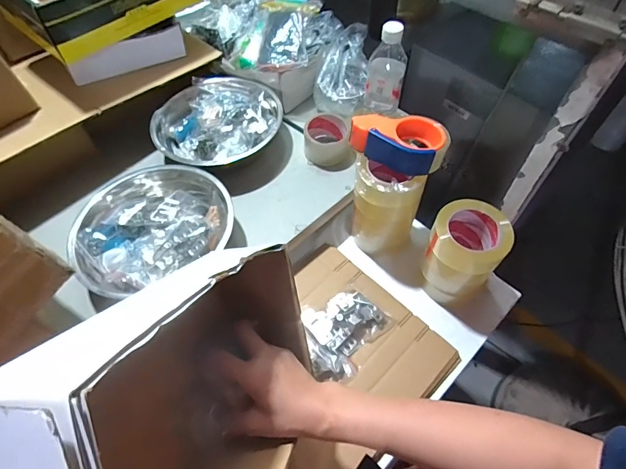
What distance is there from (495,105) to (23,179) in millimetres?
950

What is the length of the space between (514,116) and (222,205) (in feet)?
2.054

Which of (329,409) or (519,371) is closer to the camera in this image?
(329,409)

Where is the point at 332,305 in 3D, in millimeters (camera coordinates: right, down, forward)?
(33, 121, 641)

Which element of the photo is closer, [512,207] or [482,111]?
[512,207]

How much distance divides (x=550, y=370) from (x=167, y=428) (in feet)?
4.176

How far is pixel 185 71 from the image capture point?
789 millimetres

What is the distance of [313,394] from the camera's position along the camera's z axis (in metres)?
0.397

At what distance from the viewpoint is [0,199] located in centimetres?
67.9

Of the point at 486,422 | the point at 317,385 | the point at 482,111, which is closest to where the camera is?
the point at 486,422

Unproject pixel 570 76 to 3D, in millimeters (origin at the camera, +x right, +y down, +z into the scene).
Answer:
(430, -264, 626)

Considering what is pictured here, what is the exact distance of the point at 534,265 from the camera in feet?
4.301

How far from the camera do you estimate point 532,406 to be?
118.6cm

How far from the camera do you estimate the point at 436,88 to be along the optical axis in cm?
87.6

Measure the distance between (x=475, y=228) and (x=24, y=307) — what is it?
0.644m

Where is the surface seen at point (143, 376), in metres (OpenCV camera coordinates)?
(-0.170, 0.141, 0.375)

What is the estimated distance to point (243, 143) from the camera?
732mm

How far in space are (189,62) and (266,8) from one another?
0.706 feet

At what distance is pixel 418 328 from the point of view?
644mm

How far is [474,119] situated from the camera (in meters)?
0.859

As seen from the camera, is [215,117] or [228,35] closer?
[215,117]

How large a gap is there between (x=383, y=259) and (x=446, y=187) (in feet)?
1.449

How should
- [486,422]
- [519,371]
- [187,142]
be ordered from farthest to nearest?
[519,371] > [187,142] > [486,422]
